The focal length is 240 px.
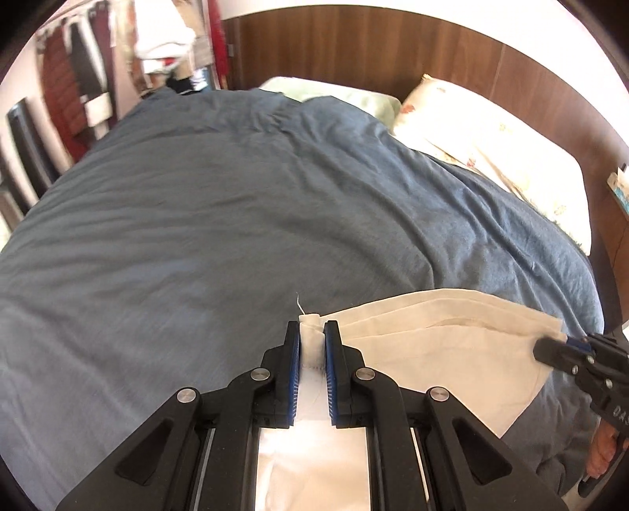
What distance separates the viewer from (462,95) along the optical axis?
16.67 inches

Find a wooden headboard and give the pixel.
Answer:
[393,51]

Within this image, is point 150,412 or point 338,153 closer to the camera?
point 150,412

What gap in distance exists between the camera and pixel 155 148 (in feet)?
1.75

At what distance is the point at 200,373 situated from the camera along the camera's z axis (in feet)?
0.80

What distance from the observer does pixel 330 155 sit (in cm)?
46.5

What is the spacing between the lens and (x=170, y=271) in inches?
12.61

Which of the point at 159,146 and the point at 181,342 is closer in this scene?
the point at 181,342

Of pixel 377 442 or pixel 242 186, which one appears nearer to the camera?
pixel 377 442

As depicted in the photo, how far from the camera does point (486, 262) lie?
13.37 inches

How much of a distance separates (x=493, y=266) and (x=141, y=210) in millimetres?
673

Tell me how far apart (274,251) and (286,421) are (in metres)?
0.30

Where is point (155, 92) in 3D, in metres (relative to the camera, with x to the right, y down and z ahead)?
(-0.724, -0.810, 0.725)

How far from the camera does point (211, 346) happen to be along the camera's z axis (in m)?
0.27

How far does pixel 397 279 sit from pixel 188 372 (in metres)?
0.30

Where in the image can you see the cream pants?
(444, 346)

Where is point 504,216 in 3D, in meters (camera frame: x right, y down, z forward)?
(0.373, -0.098, 0.352)

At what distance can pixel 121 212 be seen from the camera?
392 millimetres

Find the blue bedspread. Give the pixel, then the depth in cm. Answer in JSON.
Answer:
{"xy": [236, 220], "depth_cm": 38.0}

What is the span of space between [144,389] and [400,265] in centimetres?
38.6
